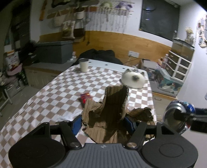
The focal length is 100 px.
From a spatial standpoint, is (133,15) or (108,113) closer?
(108,113)

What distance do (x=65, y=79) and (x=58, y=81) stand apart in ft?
0.20

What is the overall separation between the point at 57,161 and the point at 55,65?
1677 mm

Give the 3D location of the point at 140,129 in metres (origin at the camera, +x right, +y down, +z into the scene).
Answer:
(0.035, 0.033, 0.083)

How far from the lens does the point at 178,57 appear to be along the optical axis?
78.6cm

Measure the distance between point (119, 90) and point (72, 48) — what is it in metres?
1.75

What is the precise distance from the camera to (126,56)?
1.49 metres

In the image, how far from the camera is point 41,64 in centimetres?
144.0

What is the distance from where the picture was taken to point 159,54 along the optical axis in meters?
1.30

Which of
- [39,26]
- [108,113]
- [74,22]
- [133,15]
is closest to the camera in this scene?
[108,113]

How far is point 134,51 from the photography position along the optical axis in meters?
1.41

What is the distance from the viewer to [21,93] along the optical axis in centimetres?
154.7

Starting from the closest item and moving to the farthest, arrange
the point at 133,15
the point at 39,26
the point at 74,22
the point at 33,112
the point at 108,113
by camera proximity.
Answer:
the point at 108,113 → the point at 33,112 → the point at 133,15 → the point at 74,22 → the point at 39,26

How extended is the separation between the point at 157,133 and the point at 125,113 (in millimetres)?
67

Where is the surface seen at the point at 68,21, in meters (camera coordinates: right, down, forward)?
(-0.632, -1.315, 1.281)

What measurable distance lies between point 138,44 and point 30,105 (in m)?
1.57

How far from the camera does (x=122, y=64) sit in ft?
4.36

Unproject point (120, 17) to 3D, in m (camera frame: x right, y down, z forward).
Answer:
(0.265, -1.213, 1.136)

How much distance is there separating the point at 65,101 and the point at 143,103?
1.445 ft

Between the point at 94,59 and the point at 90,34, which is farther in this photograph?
the point at 90,34

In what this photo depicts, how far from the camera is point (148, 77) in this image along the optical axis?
4.032ft

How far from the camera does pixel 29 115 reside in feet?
1.25
